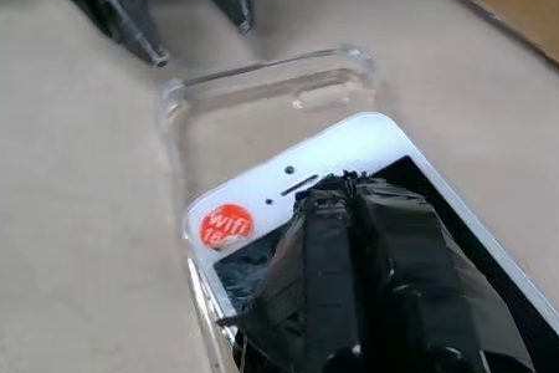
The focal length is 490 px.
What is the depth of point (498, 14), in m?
0.146
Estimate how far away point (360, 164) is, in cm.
11.1
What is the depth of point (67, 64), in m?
0.125
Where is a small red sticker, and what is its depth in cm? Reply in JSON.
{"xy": [227, 224], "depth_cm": 10.3}
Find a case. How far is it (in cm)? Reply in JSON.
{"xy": [227, 121], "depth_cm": 12.5}
